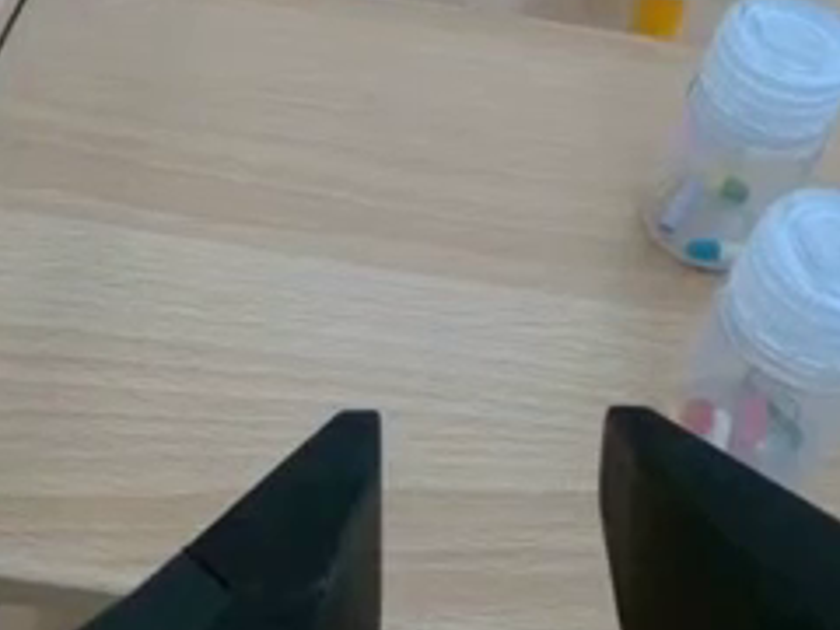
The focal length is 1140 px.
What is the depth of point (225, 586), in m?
0.069
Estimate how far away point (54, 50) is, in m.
0.298
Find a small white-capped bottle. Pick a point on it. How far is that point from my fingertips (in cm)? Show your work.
Where the fingertips would meet: pixel (492, 449), depth ≈ 10.9 cm
Small white-capped bottle: pixel (782, 64), depth ≈ 23.9 cm
Forward = object depth − fingertip depth = 23.9 − 10.9 = 13.0 cm
Right of the fingertips ≈ 7.4 cm
Down from the fingertips ≈ -5.9 cm
Total distance = √(forward² + right² + down²) = √(13.0² + 7.4² + (-5.9)²) = 16.1 cm
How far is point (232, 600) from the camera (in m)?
0.067
